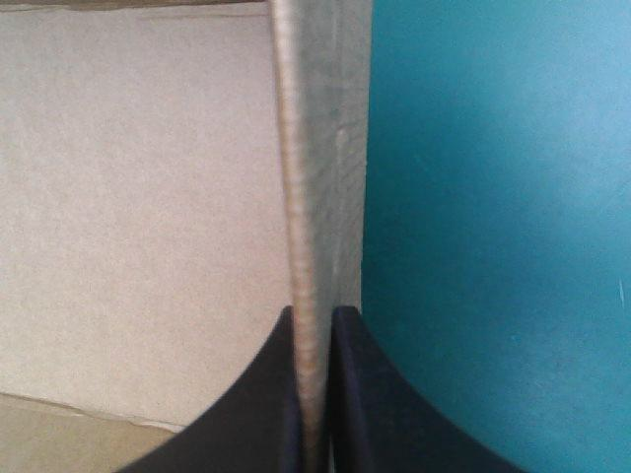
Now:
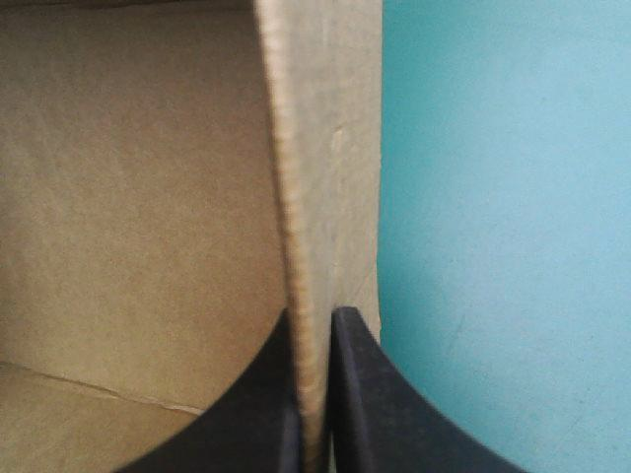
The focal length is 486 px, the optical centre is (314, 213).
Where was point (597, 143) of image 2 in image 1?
out of view
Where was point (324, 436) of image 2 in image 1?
on the gripper
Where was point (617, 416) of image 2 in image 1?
out of view
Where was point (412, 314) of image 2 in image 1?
[405, 65]
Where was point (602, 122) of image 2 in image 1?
out of view
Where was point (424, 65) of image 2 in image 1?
out of view
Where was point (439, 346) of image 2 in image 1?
[437, 101]
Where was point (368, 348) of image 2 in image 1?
on the gripper
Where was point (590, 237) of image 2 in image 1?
out of view
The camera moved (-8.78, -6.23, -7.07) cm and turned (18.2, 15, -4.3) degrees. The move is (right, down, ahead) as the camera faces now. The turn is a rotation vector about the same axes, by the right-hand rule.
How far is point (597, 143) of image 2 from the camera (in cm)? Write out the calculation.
Match in image 1: out of view, so can't triangulate
Depth ≈ 34.4 cm
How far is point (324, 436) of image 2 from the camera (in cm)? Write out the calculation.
Match in image 1: it moves with the camera, so can't triangulate
Depth ≈ 9.3 cm
